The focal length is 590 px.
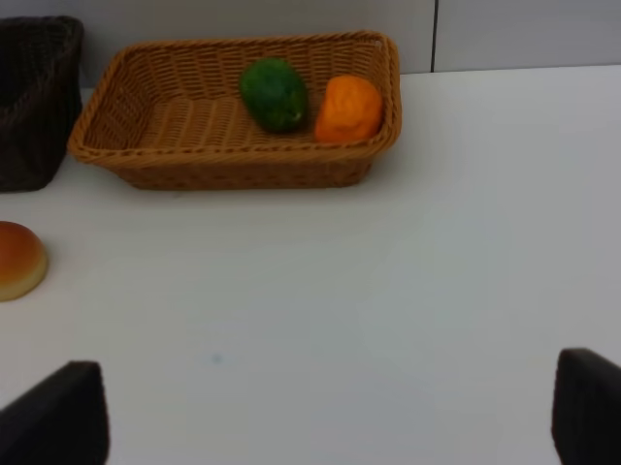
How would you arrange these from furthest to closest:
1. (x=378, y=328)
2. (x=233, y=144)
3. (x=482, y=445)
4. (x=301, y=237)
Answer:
(x=233, y=144) > (x=301, y=237) > (x=378, y=328) > (x=482, y=445)

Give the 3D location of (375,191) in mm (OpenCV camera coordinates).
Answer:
(61, -41, 570)

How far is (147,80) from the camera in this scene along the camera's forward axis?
67.0 centimetres

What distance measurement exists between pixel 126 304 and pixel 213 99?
0.960 feet

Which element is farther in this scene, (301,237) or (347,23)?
(347,23)

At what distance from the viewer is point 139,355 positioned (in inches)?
18.22

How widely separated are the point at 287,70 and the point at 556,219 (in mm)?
300

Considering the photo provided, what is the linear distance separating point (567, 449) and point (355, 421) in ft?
1.045

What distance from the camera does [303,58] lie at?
659mm

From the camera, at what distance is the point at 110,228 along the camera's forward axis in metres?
0.560

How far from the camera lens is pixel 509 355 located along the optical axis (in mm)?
440

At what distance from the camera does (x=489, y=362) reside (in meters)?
0.437

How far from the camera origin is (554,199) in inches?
21.51

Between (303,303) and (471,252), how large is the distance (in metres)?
0.152

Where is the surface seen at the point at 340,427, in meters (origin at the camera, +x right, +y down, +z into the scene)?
(0.019, 0.135, 0.411)

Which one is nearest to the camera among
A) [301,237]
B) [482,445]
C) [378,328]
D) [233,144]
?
[482,445]

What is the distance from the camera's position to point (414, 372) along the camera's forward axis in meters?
0.436

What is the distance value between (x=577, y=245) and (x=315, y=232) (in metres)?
0.225

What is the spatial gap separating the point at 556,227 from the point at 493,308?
0.110m

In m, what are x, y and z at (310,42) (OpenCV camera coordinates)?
(-0.003, -0.209, 0.648)

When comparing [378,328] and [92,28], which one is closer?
[378,328]

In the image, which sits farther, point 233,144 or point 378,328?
point 233,144

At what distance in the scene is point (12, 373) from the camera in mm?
460
